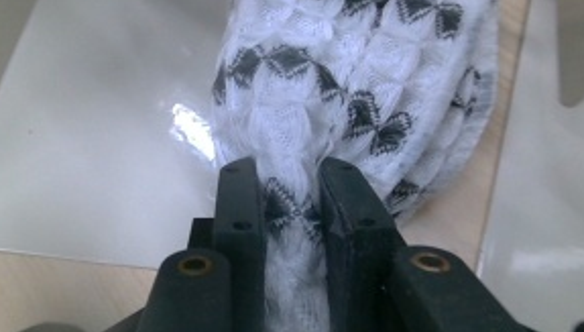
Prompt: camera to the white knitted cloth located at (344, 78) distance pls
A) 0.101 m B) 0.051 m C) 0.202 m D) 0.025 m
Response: A

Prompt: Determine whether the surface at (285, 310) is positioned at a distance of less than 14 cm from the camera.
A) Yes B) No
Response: A

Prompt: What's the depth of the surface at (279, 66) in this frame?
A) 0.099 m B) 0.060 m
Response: A

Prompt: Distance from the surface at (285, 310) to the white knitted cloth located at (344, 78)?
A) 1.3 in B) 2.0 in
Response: B

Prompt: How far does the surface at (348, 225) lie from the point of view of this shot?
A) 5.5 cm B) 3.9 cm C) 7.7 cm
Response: C

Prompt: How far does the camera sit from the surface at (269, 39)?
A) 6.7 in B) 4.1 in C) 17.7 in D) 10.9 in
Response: B

